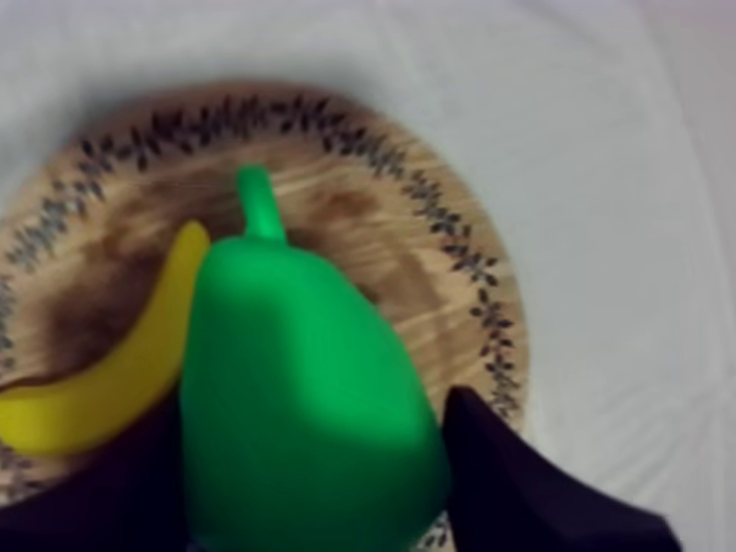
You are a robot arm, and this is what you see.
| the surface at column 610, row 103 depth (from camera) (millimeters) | 351 |
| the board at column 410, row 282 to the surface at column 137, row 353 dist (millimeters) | 143 |
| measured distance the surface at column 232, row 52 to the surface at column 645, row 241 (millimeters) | 292 |
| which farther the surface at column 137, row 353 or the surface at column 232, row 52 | surface at column 232, row 52 |
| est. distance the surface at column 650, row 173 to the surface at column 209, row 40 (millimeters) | 301 |
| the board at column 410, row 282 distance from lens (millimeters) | 300 |
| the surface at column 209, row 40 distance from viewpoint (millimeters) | 263 |
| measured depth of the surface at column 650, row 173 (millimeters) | 365 |
